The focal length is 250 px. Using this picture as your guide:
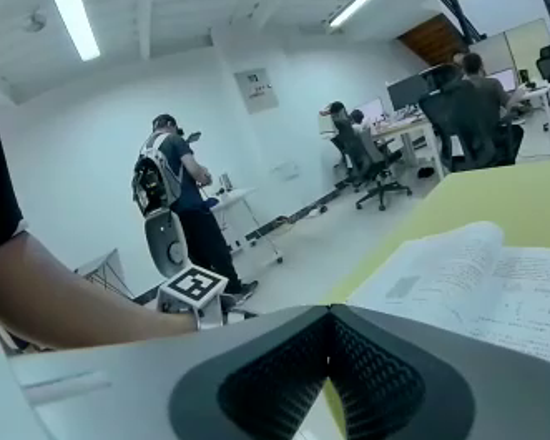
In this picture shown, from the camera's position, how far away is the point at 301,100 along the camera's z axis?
11.385 feet

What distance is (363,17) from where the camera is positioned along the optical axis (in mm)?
3380

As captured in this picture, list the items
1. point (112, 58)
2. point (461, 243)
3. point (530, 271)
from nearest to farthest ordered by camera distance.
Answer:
point (530, 271)
point (461, 243)
point (112, 58)

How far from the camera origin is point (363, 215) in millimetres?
2669

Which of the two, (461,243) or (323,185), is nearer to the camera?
(461,243)

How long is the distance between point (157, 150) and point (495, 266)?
6.136 feet

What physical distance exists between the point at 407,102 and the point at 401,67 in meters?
2.370

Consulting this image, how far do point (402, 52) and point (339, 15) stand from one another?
2374 mm

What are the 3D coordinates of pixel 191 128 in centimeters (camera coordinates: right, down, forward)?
(-107.2, -111.0, 304.3)

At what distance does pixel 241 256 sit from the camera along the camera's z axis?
3.215m

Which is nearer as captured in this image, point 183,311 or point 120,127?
point 183,311

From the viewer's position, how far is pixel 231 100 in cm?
314.9

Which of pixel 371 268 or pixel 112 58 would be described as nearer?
pixel 371 268

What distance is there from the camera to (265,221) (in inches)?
134.76

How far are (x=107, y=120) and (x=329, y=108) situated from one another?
8.561ft

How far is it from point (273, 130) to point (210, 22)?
172.3 centimetres

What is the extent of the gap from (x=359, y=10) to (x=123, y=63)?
3.830 metres

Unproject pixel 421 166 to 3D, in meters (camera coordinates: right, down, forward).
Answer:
(2.093, -0.741, 3.154)

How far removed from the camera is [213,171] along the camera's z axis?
3158 millimetres

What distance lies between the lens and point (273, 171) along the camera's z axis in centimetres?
339.1

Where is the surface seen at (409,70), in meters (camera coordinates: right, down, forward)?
(2.805, -3.220, 4.281)

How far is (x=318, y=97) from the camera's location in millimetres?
3581

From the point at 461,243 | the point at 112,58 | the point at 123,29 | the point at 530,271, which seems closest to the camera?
the point at 530,271
